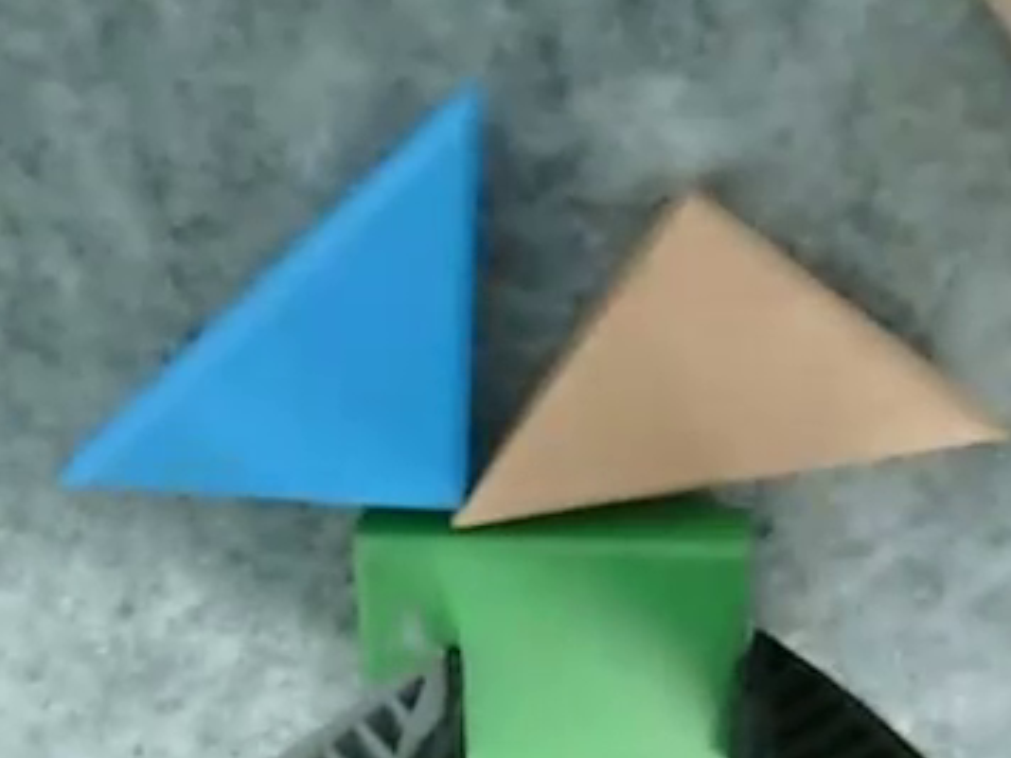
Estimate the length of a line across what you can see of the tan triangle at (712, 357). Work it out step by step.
Physical size ≈ 2.2 cm
Opposite edges: (687, 198), (732, 484)
Apparent size = √((732 - 687)² + (484 - 198)²) = 290 px
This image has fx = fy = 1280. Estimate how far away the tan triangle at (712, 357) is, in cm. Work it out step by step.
Distance = focal length × physical size / apparent size = 1280 × 2.2 / 290 = 9.7 cm
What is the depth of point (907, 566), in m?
0.116
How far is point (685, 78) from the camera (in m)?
0.097
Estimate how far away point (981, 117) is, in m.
0.100
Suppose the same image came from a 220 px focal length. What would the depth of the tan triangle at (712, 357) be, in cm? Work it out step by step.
Distance = focal length × physical size / apparent size = 220 × 2.2 / 290 = 1.7 cm
